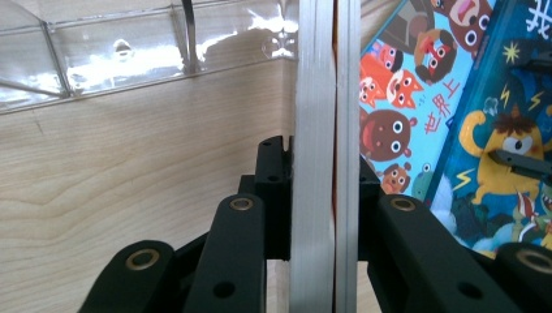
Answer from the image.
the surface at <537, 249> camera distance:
6.1 cm
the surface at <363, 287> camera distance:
26.8 cm
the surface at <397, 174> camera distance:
23.5 cm
